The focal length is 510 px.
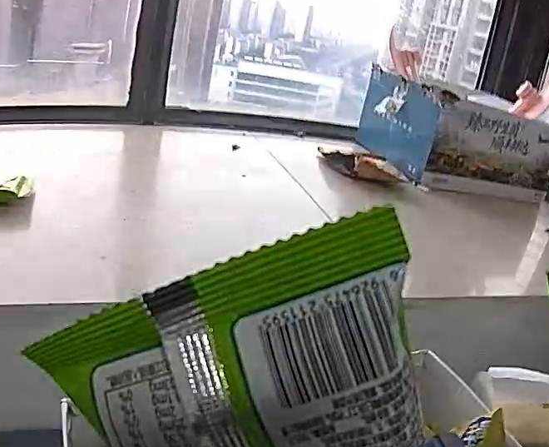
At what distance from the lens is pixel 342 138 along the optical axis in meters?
0.984

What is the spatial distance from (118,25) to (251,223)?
49.4cm

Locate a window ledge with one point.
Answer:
(143, 221)

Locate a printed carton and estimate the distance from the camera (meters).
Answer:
(492, 146), 0.781 meters

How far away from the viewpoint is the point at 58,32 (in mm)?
774

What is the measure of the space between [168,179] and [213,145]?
0.179m

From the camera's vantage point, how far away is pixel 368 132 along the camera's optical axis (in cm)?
92.1

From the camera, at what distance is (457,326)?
48.5 centimetres

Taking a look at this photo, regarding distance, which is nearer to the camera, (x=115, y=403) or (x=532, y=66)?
(x=115, y=403)

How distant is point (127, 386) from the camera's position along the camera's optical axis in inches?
3.42

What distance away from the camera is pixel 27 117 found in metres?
0.779

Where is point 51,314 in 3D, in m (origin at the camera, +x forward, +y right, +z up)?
(0.350, -0.165, -0.063)

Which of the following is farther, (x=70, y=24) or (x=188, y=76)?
(x=188, y=76)

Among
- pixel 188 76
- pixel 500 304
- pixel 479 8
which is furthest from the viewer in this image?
pixel 479 8

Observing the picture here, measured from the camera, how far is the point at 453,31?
0.982 metres

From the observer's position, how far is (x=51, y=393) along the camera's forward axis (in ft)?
1.231

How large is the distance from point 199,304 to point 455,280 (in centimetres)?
46.5

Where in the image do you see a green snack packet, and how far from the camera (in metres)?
(284, 438), 0.088 metres

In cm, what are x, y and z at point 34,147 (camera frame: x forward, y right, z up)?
(66.5, -33.7, 11.7)

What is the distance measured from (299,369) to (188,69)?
85.8 cm
